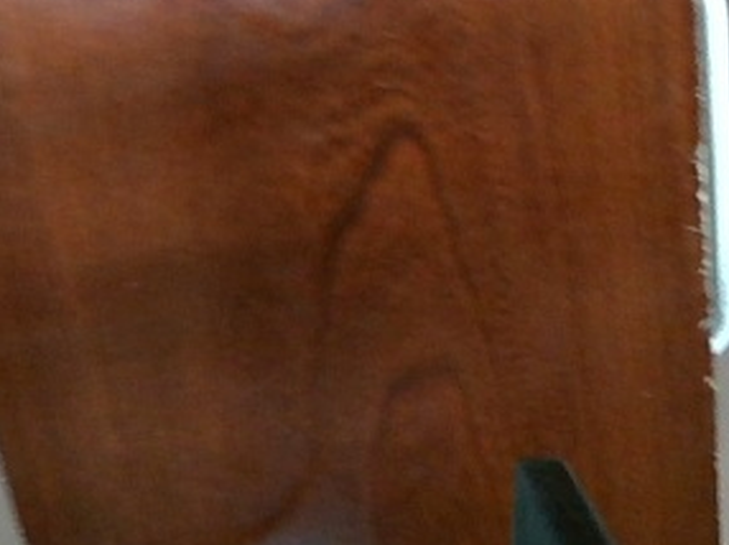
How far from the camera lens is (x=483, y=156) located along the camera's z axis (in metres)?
0.33

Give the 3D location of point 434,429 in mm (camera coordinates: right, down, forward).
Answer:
(24, 55, 363)

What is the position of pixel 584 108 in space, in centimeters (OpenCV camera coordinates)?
(7.0, -5.3, 32.4)

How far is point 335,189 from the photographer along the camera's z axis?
1.053 feet

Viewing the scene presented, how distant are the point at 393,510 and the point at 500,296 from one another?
90 millimetres

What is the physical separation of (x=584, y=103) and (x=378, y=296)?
92mm

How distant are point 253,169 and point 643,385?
0.530ft

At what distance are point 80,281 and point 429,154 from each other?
0.12 meters

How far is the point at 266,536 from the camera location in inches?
14.59

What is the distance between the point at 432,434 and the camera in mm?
364

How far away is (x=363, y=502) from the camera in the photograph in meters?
0.37

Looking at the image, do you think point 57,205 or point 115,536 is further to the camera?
point 115,536

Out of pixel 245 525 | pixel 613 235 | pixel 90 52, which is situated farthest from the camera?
pixel 245 525

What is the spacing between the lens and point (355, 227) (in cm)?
32.8

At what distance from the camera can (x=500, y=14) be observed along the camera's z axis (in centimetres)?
30.7

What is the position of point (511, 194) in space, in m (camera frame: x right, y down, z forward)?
(0.048, -0.026, 0.332)

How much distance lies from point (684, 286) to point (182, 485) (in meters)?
0.19

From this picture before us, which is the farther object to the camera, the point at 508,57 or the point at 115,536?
the point at 115,536

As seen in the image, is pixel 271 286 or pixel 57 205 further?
pixel 271 286

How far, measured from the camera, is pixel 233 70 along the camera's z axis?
0.30m

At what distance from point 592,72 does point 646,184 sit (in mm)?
44

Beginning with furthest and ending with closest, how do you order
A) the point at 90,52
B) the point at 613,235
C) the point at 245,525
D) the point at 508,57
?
the point at 245,525, the point at 613,235, the point at 508,57, the point at 90,52

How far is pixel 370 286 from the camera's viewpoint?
0.34 meters
